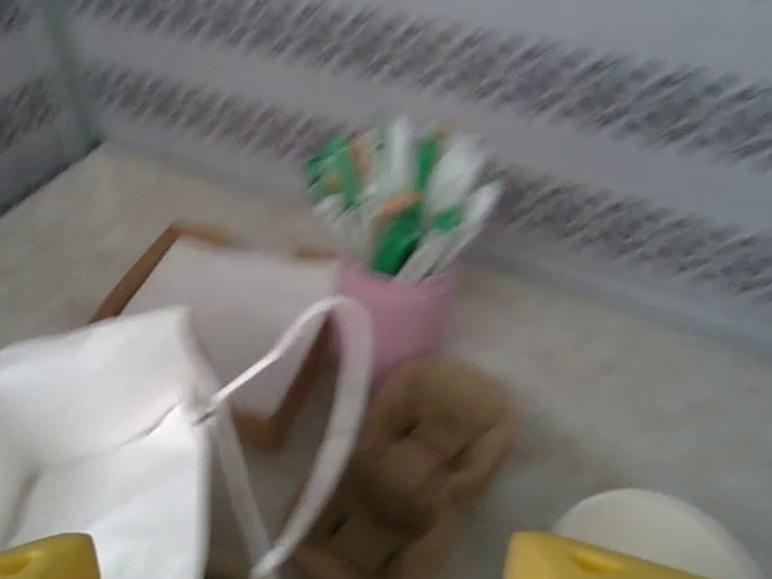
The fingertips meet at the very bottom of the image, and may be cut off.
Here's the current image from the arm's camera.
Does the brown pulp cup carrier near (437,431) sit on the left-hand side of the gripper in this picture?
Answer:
nope
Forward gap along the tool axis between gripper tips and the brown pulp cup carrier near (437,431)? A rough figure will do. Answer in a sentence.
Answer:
In the pointing direction, the distance still to close between the jaws and the brown pulp cup carrier near (437,431) is 36 cm.
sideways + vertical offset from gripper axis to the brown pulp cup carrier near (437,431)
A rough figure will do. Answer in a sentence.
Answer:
The sideways and vertical offset from the gripper's axis to the brown pulp cup carrier near (437,431) is 12 cm right and 23 cm down.
